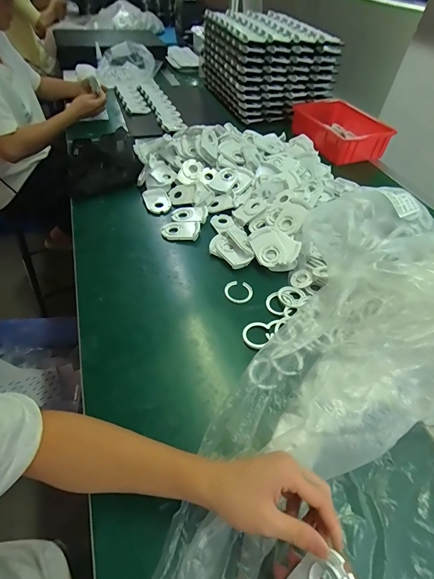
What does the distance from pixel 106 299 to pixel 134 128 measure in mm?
774

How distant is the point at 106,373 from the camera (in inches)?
18.26

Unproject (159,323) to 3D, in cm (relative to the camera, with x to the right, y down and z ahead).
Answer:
(-9.9, 5.9, 53.5)

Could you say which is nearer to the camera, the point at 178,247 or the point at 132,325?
the point at 132,325

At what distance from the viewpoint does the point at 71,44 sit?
138.4 cm

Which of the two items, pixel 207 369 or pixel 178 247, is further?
pixel 178 247

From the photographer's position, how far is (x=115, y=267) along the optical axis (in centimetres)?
60.4

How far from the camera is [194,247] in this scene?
0.680m

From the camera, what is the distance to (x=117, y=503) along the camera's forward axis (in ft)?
1.154

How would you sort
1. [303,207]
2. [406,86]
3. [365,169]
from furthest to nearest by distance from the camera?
[406,86]
[365,169]
[303,207]

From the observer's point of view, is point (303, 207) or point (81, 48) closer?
point (303, 207)

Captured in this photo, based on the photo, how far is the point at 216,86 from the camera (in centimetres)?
129.9

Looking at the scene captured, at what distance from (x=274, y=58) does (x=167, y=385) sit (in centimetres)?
110.9

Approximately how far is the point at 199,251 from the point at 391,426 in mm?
460

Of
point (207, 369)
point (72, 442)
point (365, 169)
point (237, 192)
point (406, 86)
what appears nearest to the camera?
point (72, 442)

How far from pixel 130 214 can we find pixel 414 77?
141.6 centimetres

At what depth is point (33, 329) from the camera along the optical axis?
4.042 ft

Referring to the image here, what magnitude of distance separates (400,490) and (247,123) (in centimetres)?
117.5

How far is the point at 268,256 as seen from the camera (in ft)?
2.057

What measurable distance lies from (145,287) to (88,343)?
0.464 feet

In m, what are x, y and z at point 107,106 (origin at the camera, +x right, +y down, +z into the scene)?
(-0.388, -0.649, 1.103)

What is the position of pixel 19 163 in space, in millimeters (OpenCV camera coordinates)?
(-650, -415, 1024)

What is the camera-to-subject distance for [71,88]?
1.103 metres
